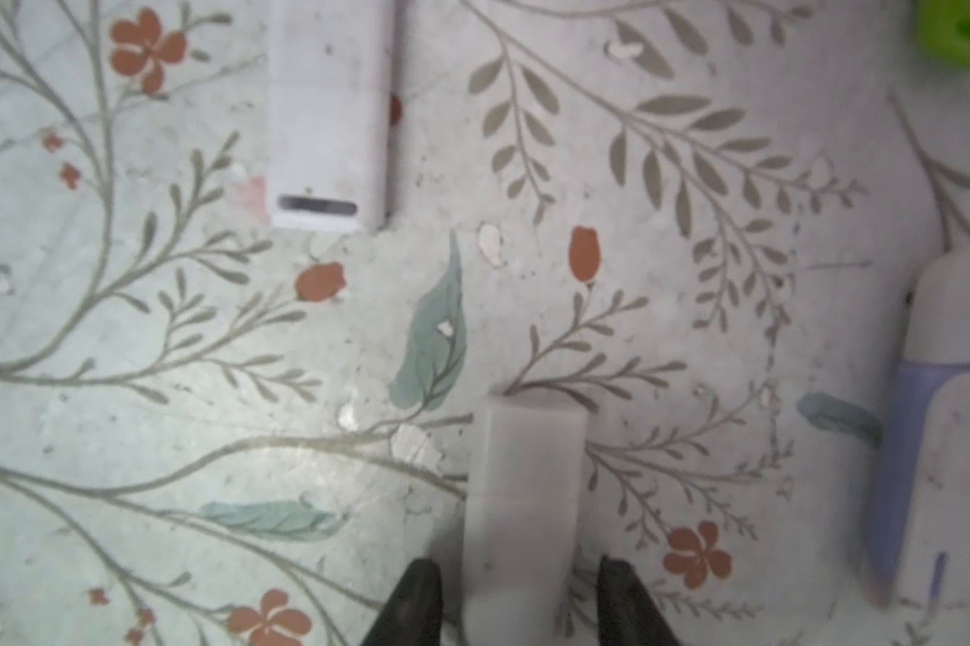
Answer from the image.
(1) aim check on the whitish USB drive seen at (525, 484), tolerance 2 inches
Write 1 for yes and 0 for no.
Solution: 1
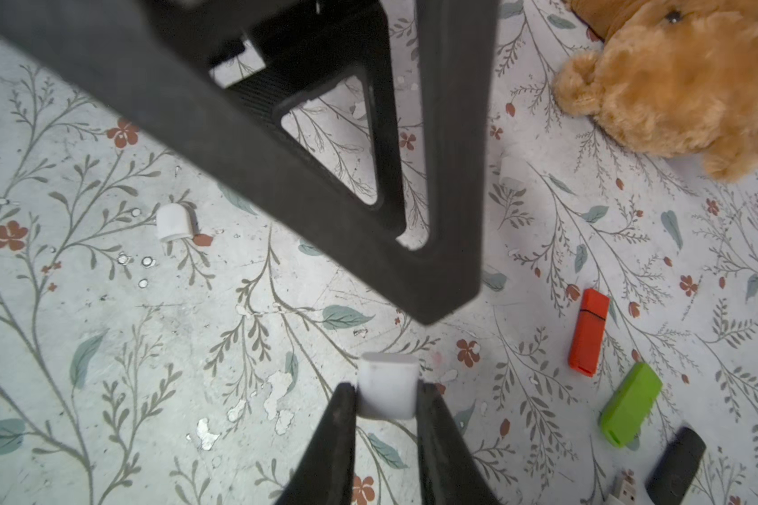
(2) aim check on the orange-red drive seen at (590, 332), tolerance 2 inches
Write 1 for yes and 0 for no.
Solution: 0
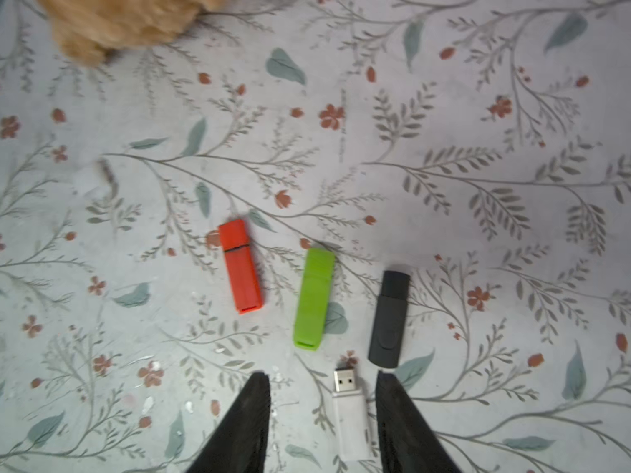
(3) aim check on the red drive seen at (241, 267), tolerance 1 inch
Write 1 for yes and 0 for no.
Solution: 0
